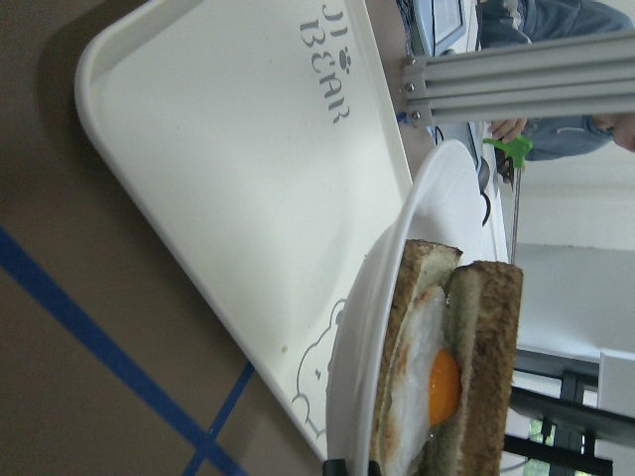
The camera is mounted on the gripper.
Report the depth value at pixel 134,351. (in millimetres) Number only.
228
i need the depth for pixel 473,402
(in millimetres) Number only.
188
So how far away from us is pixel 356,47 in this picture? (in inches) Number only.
15.5
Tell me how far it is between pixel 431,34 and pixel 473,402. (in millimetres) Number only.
695
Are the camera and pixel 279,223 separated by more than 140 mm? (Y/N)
Y
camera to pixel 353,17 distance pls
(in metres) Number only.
0.382
